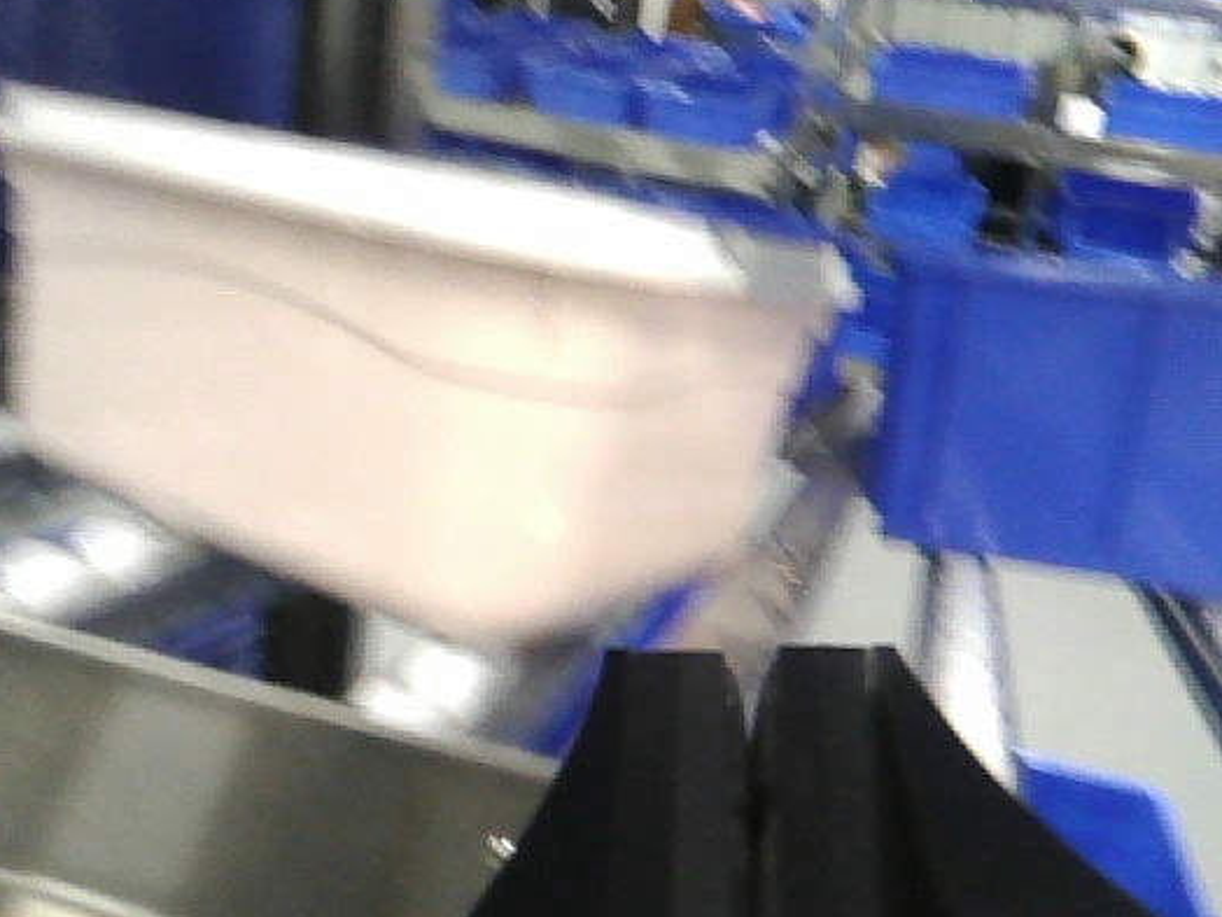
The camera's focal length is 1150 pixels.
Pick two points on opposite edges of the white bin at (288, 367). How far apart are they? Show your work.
Actual size ≈ 30.8 cm
Opposite edges: (11, 312), (771, 464)
Size in pixels = √((771 - 11)² + (464 - 312)²) = 775 px
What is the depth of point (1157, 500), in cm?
63.0
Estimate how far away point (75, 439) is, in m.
0.453
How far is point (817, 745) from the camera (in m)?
0.099
